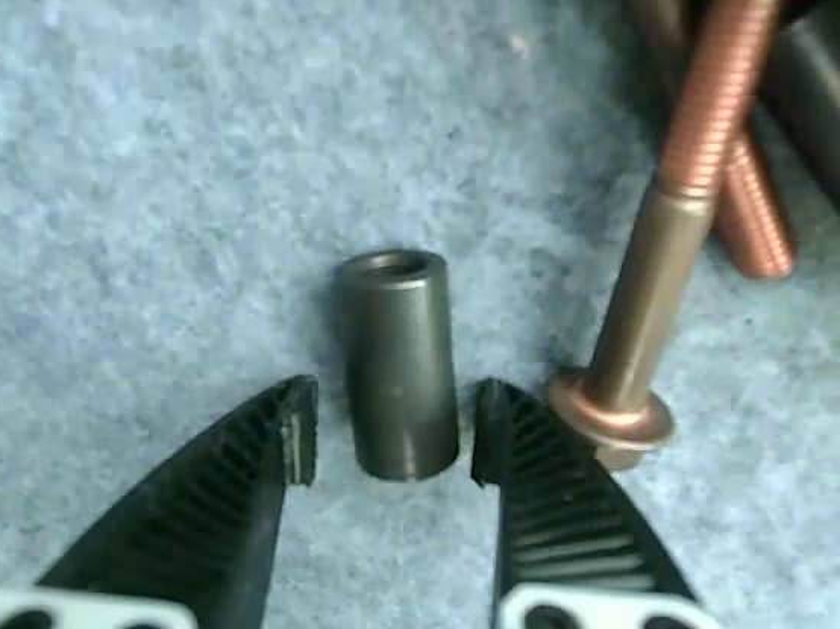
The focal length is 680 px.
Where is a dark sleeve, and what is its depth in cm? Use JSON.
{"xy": [401, 364], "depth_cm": 10.5}
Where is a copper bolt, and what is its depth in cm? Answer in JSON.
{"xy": [658, 282], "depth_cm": 10.1}
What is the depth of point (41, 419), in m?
0.124
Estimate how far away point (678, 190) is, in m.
0.095
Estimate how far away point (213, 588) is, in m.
0.078
